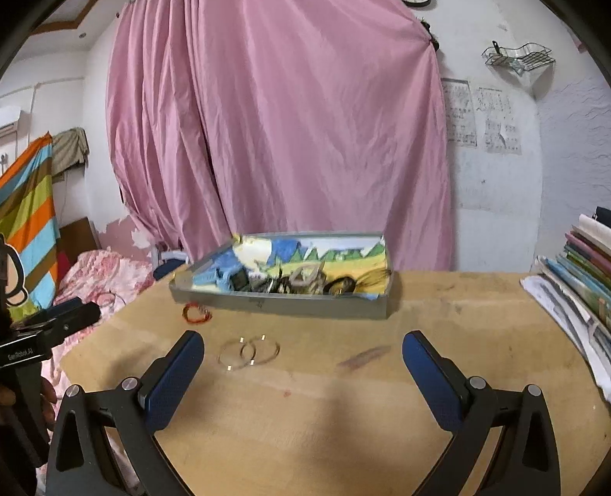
how far away is the wooden table @ (326,401) from the camera in this shot
Report lengths in mm.
175 mm.
distance from pixel (276,467) to the wooden table @ (326,401)? Report lengths in mm.
75 mm.
Compared with the pink floral cover @ (101,274), is the shallow grey tray @ (283,304) farther from the camera?
No.
is the camera less than 900 mm away from pixel (128,238)
No.
what is distance of pixel (285,372) to the camera
Report lengths in mm.
211 mm.
